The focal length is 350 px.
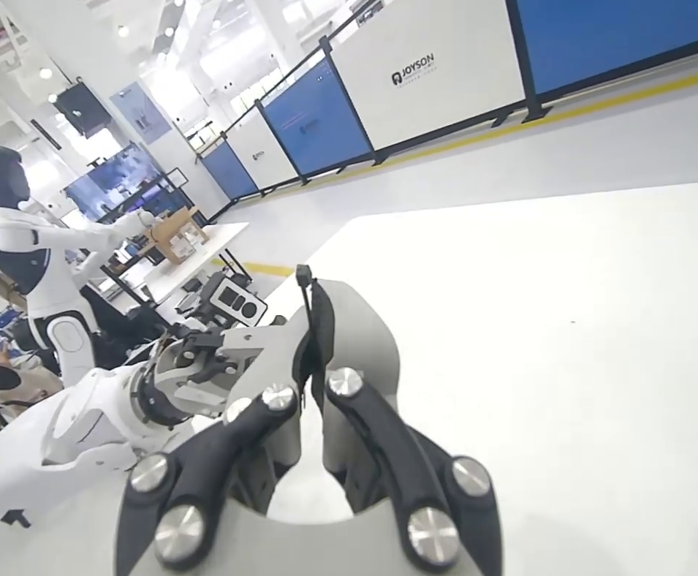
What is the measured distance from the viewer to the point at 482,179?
7.007 ft

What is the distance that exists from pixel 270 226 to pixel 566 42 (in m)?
2.81

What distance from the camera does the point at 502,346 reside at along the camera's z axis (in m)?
0.36

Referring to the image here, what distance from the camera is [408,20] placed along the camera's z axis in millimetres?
2494

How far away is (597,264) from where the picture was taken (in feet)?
1.25

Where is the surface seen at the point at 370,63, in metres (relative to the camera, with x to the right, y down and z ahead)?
(0.166, -1.837, 2.868)

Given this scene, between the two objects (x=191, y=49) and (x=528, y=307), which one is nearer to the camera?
(x=528, y=307)

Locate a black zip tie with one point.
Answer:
(303, 276)

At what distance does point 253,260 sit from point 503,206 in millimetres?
2908

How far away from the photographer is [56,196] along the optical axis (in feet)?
15.32

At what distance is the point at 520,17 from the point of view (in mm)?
2140

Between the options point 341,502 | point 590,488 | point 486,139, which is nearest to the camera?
point 590,488

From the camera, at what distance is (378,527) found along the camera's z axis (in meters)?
0.06

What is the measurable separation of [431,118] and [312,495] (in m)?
3.14

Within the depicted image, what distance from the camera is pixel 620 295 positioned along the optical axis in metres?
0.34

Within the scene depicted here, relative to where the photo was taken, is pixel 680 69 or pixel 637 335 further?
pixel 680 69

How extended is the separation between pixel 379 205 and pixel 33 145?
5474 mm

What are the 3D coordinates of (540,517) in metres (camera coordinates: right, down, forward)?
(0.131, 0.159, 0.230)
